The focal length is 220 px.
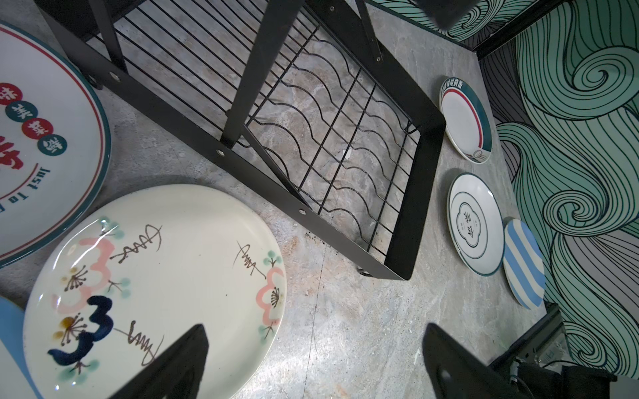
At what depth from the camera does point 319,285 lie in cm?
29.3

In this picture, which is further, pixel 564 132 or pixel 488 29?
pixel 488 29

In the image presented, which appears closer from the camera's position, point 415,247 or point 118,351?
point 118,351

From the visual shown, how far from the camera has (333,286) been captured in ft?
0.993

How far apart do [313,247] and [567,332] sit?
0.801 m

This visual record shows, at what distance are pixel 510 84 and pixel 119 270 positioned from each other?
0.961m

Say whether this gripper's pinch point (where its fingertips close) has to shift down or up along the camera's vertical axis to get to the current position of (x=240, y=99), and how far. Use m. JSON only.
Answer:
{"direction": "up", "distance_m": 0.115}

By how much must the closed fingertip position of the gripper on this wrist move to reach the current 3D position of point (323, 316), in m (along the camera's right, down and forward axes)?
(0.012, 0.083, 0.194)

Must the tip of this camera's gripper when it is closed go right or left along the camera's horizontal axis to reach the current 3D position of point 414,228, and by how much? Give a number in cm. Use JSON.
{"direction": "right", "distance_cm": 13.8}

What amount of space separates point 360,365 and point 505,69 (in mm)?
849

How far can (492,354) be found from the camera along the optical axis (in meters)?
0.441

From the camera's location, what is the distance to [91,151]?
19.8 centimetres

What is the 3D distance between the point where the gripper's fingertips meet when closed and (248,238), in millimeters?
176

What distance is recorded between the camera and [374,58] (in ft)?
1.149

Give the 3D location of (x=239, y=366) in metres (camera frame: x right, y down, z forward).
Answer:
(-0.075, 0.151, 0.224)

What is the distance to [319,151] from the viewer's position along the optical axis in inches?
12.07

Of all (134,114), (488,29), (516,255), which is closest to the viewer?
(134,114)

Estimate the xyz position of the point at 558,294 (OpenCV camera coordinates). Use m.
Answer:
(0.669, 0.229, 0.616)

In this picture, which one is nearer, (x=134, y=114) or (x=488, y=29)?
(x=134, y=114)

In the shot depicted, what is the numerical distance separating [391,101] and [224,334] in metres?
0.428

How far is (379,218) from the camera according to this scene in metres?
0.332

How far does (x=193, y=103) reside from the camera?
0.845 feet

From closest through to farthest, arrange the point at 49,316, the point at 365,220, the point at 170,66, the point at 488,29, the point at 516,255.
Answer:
the point at 49,316 < the point at 170,66 < the point at 365,220 < the point at 516,255 < the point at 488,29

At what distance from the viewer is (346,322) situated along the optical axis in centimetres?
30.2

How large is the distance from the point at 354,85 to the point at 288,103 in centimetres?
13.2

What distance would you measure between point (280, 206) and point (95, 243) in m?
0.164

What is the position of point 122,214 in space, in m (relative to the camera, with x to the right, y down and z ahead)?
(-0.172, 0.008, 0.201)
